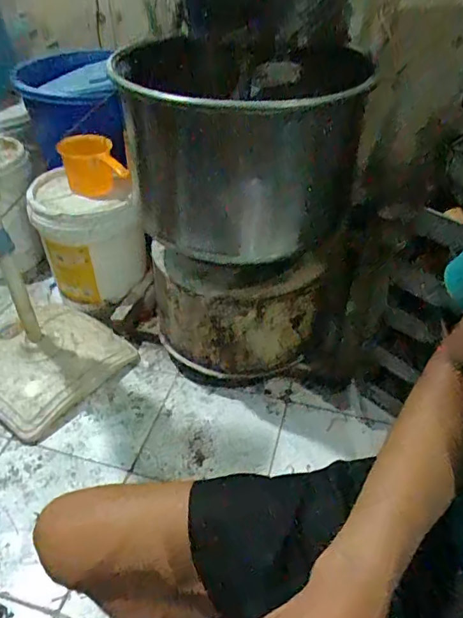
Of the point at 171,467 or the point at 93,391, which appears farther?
the point at 93,391

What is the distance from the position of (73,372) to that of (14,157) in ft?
2.735

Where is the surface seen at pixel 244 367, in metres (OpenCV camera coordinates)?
(0.035, 0.156, 1.319)

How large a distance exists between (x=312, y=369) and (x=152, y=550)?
3.126ft

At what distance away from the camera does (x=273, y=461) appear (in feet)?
3.994

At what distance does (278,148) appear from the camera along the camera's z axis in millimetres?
947

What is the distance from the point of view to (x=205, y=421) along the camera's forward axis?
1280 mm

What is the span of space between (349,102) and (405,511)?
80.2cm

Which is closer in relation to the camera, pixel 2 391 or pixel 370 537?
pixel 370 537

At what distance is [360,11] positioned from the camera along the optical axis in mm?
1025

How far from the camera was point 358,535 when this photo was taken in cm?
36.4

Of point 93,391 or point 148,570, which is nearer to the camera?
point 148,570

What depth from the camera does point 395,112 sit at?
1.091 metres

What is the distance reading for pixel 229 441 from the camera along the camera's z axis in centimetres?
123.8

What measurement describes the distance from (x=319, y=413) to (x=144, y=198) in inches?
28.27

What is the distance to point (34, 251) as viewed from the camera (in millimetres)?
1674

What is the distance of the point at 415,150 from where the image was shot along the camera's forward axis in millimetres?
1179

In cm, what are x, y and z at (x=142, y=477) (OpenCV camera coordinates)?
(-20.8, 39.3, 115.6)

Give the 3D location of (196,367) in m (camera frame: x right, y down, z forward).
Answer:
(-0.098, 0.161, 1.364)

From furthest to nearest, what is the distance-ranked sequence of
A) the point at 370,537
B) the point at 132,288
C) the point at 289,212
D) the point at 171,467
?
1. the point at 132,288
2. the point at 171,467
3. the point at 289,212
4. the point at 370,537

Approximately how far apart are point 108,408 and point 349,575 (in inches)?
41.52

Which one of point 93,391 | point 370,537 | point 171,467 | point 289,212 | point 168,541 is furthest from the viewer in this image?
point 93,391

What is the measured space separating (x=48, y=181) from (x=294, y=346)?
34.41 inches
